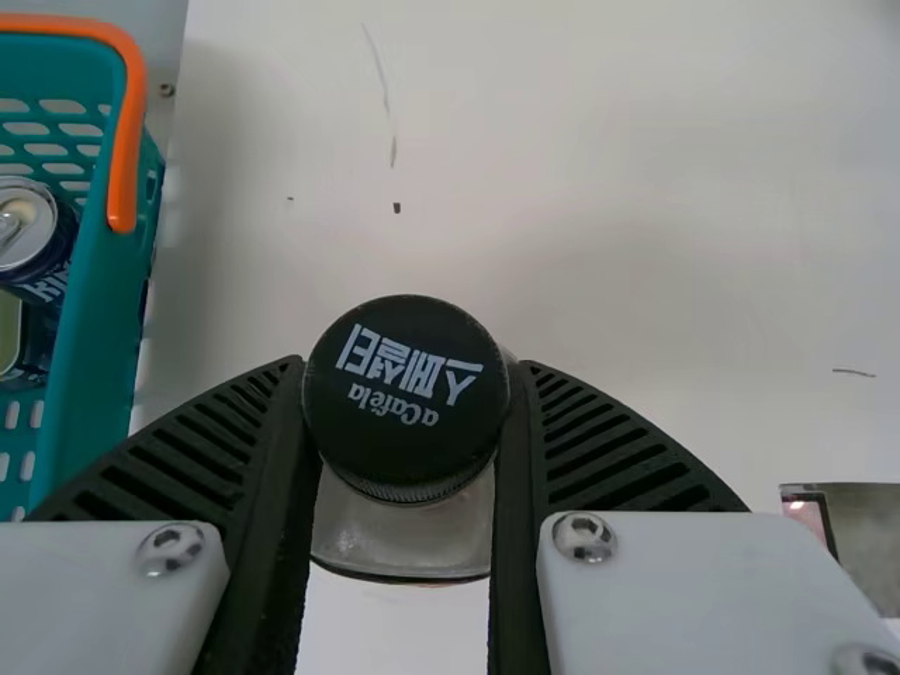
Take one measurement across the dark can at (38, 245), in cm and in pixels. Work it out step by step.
True size ≈ 6.6 cm
Endpoints: (38, 183), (38, 305)
Apparent size = 305 − 183 = 122 px
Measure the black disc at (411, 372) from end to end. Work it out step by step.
True size ≈ 4.0 cm
Endpoints: (373, 497), (434, 299)
Apparent size = √((434 − 373)² + (497 − 299)²) = 207 px
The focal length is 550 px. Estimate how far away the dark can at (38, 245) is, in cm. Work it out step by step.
Distance = focal length × true size / apparent size = 550 × 6.6 / 122 = 29.8 cm
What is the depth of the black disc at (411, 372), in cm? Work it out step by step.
Distance = focal length × true size / apparent size = 550 × 4.0 / 207 = 10.6 cm
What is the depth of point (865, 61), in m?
0.346
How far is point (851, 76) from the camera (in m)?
0.342
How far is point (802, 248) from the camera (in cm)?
30.6
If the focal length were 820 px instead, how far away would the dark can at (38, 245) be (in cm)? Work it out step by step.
Distance = focal length × true size / apparent size = 820 × 6.6 / 122 = 44.4 cm
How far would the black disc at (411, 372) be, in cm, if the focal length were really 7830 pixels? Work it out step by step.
Distance = focal length × true size / apparent size = 7830 × 4.0 / 207 = 151.3 cm
